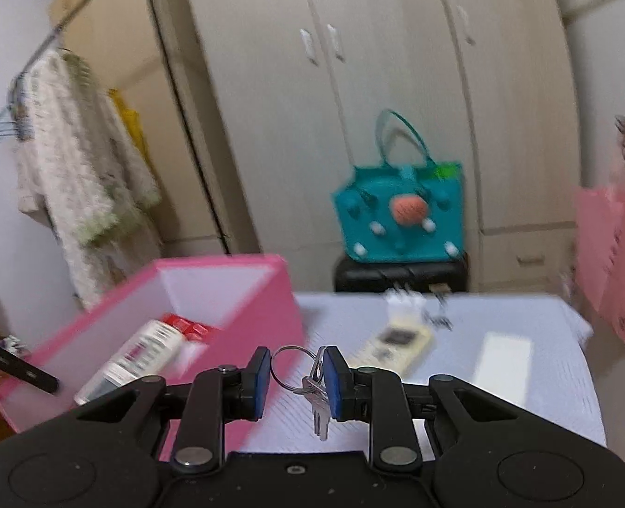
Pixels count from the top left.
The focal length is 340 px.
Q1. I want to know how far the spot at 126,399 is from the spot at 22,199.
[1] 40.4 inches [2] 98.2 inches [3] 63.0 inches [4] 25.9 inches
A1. [3] 63.0 inches

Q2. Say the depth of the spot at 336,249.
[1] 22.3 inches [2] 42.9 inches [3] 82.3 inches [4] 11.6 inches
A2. [2] 42.9 inches

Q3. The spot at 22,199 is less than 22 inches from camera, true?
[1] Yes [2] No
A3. [2] No

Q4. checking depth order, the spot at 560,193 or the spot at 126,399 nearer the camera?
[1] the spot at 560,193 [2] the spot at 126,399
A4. [2] the spot at 126,399

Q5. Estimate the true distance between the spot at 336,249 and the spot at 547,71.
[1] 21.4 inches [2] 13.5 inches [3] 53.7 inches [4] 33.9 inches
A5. [4] 33.9 inches

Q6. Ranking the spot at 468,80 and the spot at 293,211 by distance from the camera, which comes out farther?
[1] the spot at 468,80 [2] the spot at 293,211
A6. [2] the spot at 293,211

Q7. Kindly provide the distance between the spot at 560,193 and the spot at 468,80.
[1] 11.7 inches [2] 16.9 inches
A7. [2] 16.9 inches

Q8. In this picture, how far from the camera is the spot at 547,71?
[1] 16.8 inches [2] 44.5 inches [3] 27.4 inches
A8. [3] 27.4 inches

